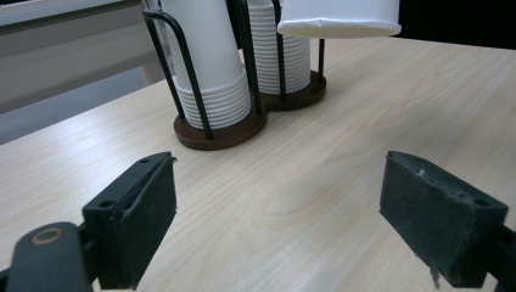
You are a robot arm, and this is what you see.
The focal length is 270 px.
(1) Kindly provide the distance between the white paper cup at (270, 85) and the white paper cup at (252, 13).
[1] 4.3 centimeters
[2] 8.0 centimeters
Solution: [2] 8.0 centimeters
